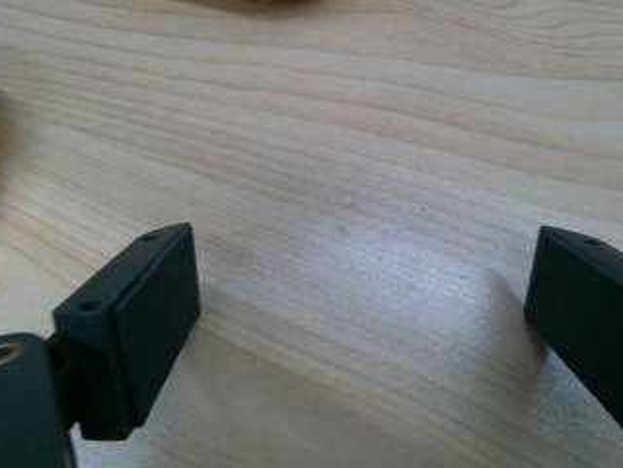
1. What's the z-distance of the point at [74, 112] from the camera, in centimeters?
13.1 centimeters
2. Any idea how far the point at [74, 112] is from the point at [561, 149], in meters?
0.146 meters
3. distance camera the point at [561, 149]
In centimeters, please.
12.0 centimeters
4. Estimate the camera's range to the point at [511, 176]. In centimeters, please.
11.7 centimeters
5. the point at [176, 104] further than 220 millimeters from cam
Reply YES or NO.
NO
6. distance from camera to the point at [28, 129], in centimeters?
12.9 centimeters
